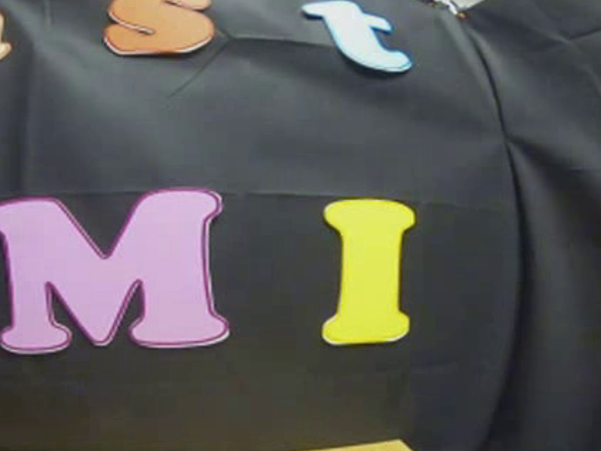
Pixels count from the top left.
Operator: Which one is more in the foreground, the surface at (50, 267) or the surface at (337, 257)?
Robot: surface at (50, 267)
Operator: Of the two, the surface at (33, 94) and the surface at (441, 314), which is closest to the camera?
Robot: surface at (33, 94)
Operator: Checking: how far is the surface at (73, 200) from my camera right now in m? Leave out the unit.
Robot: 0.571
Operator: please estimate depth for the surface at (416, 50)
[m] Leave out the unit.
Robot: 0.796
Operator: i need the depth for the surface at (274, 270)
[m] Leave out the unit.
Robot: 0.662
